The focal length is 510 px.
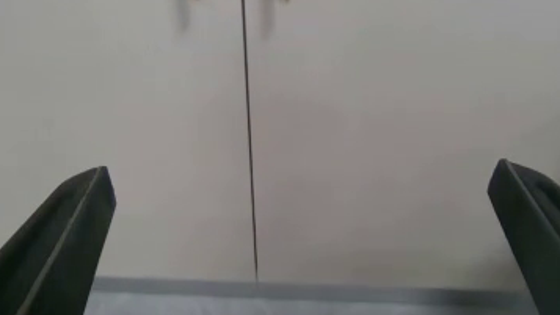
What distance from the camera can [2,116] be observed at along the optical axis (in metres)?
0.596

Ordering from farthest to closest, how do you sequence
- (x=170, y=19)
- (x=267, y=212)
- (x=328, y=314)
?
(x=328, y=314) → (x=267, y=212) → (x=170, y=19)

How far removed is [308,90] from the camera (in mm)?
568

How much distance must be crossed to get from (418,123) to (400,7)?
0.143 metres

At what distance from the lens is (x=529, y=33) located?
1.707 feet

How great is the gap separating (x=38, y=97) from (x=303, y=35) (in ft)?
1.015

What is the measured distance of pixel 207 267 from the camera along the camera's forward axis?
0.774m

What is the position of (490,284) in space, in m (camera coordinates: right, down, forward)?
(0.331, 0.199, 0.786)

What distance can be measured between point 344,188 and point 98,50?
338mm

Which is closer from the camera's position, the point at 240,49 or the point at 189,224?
the point at 240,49

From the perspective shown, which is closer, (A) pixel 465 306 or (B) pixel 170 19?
(B) pixel 170 19

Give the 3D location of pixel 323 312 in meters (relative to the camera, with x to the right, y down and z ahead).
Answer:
(0.079, 0.275, 0.883)

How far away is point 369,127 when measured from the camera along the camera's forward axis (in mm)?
598

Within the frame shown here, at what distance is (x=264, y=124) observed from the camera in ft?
1.964

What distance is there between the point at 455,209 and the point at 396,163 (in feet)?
0.396

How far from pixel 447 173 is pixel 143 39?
0.393 metres

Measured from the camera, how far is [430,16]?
510mm

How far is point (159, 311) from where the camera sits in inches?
34.80

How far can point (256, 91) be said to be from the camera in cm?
57.1

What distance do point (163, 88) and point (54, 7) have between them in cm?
13.4

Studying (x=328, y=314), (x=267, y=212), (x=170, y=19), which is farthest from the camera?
(x=328, y=314)

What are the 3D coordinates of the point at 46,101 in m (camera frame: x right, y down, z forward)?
(-0.268, -0.065, 0.582)

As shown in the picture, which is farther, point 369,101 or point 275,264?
point 275,264
